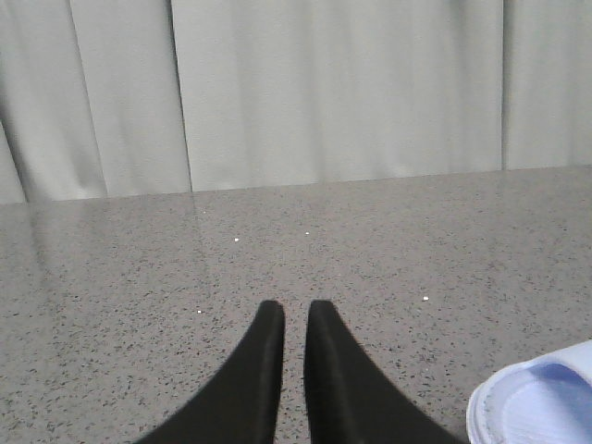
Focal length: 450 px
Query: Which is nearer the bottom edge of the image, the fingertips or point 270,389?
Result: Point 270,389.
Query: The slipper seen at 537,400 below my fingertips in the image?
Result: Yes.
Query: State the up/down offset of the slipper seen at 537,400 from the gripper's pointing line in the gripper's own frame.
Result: Down: 8.3 centimeters.
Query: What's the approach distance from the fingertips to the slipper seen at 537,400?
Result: 6.4 centimeters.
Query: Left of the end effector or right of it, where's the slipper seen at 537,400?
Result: Right.
